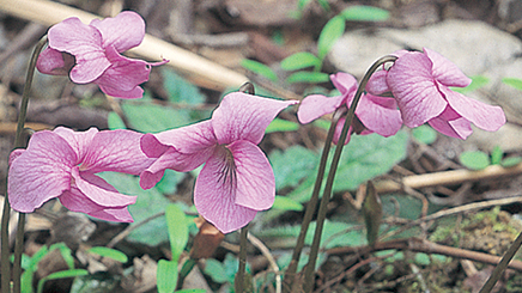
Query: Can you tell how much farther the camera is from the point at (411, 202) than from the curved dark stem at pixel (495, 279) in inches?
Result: 3.3
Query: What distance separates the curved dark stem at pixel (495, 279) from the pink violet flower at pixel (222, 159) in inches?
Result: 2.0
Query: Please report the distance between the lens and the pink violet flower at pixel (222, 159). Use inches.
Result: 6.4
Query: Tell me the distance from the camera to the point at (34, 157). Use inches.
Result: 6.4
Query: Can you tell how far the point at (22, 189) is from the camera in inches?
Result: 6.3
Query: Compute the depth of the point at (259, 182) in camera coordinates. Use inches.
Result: 6.3
